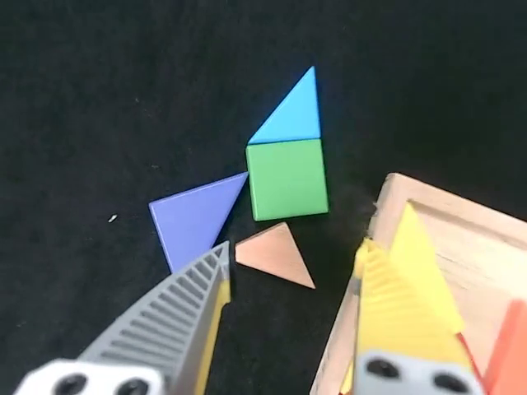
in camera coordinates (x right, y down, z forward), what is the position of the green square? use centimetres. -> (1.4, -1.0, 16.5)
